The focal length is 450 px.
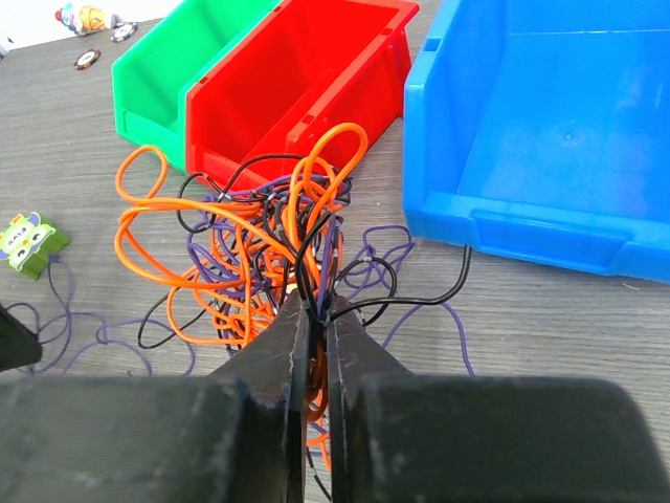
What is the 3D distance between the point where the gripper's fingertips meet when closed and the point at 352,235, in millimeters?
182

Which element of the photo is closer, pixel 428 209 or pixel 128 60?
pixel 428 209

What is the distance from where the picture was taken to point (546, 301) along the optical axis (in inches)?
10.31

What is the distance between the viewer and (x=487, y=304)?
0.272 metres

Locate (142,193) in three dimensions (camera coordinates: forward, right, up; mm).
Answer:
(424, -182, 55)

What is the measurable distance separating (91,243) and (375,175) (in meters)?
0.265

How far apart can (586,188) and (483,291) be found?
9.6cm

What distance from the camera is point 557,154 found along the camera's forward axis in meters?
0.308

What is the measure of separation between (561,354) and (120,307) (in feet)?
1.030

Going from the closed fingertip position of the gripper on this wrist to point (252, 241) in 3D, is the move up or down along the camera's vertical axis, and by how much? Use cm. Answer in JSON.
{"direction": "up", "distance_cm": 2.1}

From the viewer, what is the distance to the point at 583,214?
224 mm

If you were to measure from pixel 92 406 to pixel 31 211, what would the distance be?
52.6 centimetres

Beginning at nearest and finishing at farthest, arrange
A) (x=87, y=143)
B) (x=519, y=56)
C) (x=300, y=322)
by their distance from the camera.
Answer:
(x=300, y=322), (x=519, y=56), (x=87, y=143)

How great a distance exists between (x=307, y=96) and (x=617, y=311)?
30.2 cm

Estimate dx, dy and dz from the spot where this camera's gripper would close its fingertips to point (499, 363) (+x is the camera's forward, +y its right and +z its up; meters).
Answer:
(0.103, 0.097, -0.045)

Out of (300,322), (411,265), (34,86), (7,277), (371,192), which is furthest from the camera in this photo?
(34,86)

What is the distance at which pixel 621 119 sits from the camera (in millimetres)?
307

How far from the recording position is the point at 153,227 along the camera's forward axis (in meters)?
0.394

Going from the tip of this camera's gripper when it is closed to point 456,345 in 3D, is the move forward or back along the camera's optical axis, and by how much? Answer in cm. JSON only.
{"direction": "forward", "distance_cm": 11.5}

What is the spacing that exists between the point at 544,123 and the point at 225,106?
0.794 ft

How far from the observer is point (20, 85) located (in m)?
0.633

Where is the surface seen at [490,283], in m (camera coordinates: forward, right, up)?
(0.278, 0.095, -0.020)

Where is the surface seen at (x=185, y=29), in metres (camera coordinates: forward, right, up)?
(0.434, -0.145, 0.214)

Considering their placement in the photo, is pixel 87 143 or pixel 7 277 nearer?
pixel 7 277

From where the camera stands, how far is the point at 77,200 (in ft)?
1.469

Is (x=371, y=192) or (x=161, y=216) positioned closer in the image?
(x=371, y=192)

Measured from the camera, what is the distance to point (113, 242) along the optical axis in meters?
0.400
